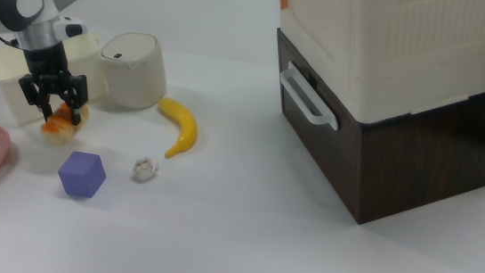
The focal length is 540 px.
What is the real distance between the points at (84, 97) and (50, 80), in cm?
7.4
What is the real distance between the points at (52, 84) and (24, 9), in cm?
19.5
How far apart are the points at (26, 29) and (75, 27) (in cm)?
9.0
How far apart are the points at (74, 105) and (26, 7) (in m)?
0.24
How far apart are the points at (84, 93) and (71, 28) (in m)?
0.13
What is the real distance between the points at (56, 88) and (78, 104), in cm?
5.3
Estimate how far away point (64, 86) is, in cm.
105.5
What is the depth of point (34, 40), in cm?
98.8
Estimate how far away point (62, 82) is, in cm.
104.9
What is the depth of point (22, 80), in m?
1.08
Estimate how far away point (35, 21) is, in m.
0.97
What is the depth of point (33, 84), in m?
1.09
